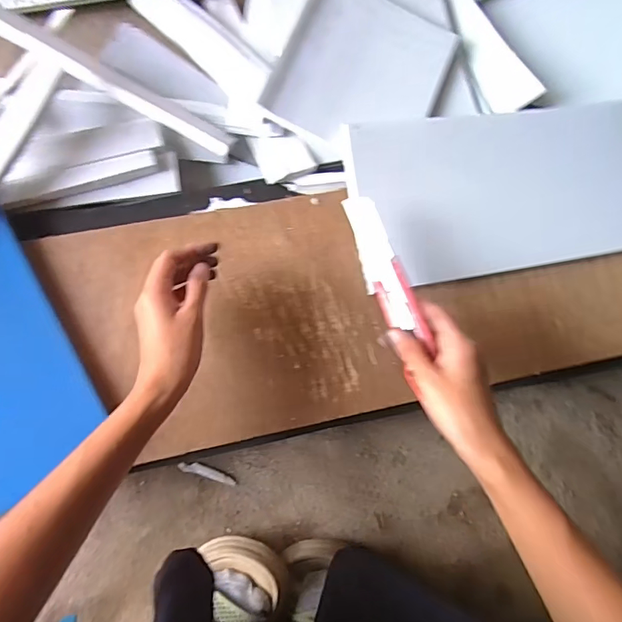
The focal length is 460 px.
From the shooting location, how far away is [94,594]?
0.47m

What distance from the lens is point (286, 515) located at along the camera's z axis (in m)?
0.51

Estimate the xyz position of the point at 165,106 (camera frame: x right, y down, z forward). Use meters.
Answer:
(-0.155, -0.217, 0.477)

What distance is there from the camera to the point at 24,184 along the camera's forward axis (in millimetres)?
417

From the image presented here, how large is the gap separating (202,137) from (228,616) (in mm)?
466

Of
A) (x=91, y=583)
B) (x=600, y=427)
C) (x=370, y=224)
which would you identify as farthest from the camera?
(x=600, y=427)

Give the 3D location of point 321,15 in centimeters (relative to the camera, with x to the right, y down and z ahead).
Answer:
(1.0, -30.8, 47.6)

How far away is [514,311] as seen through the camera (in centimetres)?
47.7

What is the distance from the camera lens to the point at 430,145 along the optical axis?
1.627ft

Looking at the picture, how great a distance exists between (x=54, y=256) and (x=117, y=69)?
21.1 centimetres

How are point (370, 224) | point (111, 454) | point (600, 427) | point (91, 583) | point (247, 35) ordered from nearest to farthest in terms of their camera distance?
point (111, 454) → point (370, 224) → point (91, 583) → point (247, 35) → point (600, 427)

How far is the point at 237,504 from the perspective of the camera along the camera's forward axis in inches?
19.87

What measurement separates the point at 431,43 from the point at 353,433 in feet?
1.42

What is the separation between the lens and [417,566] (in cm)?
52.2

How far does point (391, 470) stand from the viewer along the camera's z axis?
0.53 meters

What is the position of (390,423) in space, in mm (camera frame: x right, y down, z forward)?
(89, 127, 534)

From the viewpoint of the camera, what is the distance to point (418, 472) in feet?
1.75

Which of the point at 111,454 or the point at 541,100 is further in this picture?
the point at 541,100

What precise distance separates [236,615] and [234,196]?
404mm

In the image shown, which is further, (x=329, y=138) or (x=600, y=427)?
(x=600, y=427)

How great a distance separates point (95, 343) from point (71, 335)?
0.02 metres

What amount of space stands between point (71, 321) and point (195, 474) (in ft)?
0.70

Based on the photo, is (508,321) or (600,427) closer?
(508,321)
